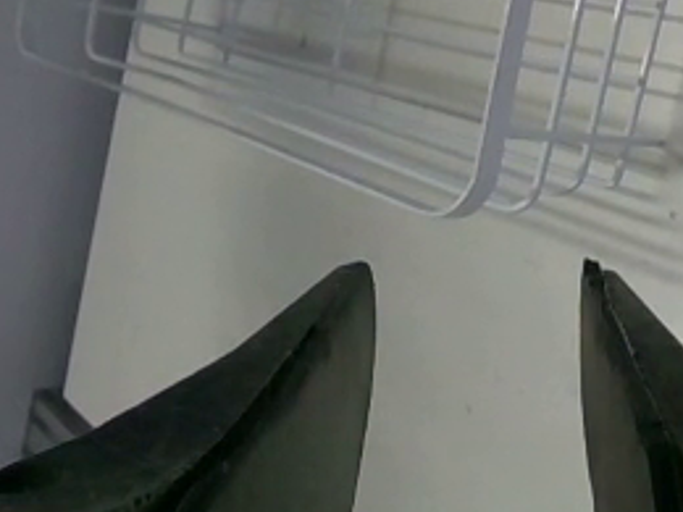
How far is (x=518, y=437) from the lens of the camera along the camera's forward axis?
456 millimetres

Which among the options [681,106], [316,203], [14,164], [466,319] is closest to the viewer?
[681,106]

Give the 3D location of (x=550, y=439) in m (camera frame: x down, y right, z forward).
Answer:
(0.078, 0.090, 0.441)

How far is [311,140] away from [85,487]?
52.0 centimetres

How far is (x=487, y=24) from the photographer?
47.8 centimetres

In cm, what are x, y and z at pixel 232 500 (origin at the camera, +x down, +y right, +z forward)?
(1.8, -0.8, 8.3)

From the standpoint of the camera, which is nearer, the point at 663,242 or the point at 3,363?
the point at 663,242

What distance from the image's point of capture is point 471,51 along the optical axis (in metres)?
0.487

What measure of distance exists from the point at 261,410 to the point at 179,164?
2.065ft

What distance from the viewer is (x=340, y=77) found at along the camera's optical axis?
57.0 cm

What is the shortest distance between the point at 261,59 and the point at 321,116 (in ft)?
0.250

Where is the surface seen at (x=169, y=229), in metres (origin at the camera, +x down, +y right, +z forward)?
(-0.019, -0.112, 0.718)

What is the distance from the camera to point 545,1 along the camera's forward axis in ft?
1.472

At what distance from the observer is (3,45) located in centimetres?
76.6

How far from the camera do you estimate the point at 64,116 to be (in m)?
0.805

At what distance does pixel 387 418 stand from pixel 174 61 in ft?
1.033

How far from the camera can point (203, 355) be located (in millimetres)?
676

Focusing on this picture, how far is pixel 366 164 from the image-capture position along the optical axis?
549 mm

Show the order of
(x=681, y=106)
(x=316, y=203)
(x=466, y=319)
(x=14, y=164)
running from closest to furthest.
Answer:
1. (x=681, y=106)
2. (x=466, y=319)
3. (x=316, y=203)
4. (x=14, y=164)

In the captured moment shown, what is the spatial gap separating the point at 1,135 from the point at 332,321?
0.711 meters

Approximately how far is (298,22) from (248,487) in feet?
1.773

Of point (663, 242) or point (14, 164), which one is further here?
point (14, 164)
